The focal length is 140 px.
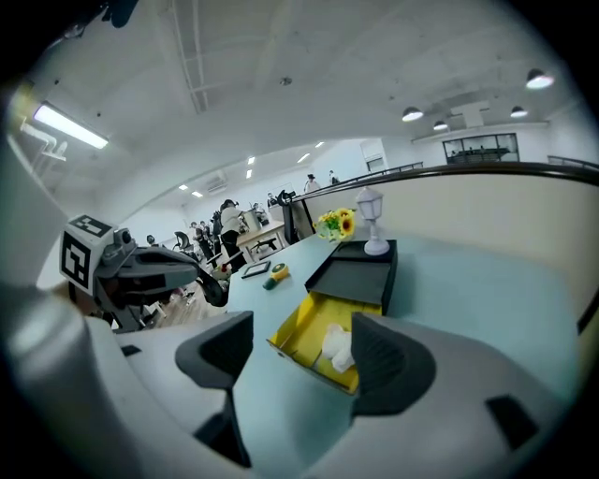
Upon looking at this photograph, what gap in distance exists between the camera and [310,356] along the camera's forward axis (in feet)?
0.813

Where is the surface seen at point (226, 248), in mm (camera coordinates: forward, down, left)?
(2103, 127, 1185)

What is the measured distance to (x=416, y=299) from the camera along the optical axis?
0.890 feet

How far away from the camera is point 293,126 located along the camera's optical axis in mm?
2537

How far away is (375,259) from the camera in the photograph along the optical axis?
1.219 feet

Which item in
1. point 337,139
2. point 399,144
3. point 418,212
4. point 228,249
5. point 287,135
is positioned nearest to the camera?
point 418,212

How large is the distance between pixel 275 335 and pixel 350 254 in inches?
12.42

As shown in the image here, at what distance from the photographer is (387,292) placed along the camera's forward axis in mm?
285

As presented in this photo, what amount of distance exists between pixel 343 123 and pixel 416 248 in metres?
3.939

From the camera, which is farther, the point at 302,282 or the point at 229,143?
the point at 229,143

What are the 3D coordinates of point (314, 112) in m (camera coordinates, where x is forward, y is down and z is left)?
(2.578, -2.930, -0.314)

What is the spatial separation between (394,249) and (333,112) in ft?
13.025

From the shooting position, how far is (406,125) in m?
3.481

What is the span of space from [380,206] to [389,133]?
214.46 inches

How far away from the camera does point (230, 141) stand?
2.197 metres

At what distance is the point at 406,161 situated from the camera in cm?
441.0

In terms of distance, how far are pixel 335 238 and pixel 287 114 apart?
3.211 meters

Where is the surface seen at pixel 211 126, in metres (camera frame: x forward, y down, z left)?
(1.966, -2.149, 1.700)

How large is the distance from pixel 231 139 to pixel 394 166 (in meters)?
5.269

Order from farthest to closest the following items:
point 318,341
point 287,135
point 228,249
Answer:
point 287,135, point 228,249, point 318,341

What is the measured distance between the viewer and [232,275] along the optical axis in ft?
2.679

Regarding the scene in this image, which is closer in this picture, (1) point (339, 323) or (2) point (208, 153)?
(1) point (339, 323)
